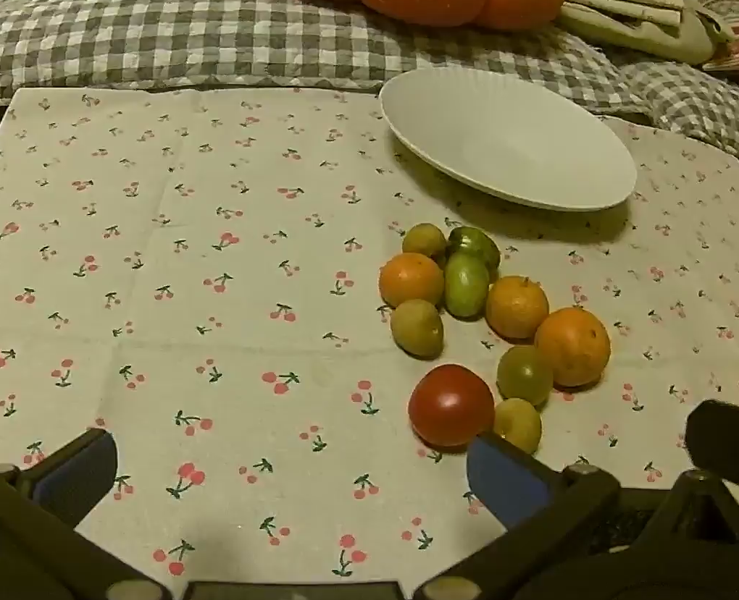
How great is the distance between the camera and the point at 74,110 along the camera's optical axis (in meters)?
0.410

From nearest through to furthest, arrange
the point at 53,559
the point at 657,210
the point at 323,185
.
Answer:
the point at 53,559, the point at 323,185, the point at 657,210

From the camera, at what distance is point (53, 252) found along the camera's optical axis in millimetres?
291

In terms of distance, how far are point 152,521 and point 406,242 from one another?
20.5 cm

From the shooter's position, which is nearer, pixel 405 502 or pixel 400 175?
pixel 405 502

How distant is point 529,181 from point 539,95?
0.371 ft

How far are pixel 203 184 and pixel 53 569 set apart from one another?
329 mm

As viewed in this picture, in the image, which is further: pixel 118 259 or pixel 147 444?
pixel 118 259

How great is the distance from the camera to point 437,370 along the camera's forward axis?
0.241 meters

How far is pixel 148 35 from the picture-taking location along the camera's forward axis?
432 millimetres

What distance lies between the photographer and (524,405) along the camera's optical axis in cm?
24.1

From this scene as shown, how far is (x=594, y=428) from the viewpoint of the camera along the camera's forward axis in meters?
0.258

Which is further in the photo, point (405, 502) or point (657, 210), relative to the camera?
point (657, 210)

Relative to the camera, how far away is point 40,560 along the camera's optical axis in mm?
60

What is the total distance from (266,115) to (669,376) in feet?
1.203

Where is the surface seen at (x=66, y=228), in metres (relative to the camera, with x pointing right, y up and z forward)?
(-0.194, 0.048, 0.307)

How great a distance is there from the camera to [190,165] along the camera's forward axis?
371 mm

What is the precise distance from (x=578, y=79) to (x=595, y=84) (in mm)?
22

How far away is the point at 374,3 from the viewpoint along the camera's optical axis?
1.488ft

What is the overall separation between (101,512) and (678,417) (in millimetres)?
300

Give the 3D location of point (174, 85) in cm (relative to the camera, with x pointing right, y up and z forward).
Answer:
(-17.2, 19.8, 44.3)

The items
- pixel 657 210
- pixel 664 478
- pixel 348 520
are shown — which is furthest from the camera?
pixel 657 210

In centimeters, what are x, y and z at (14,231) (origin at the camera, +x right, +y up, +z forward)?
(-23.2, 4.7, 29.8)
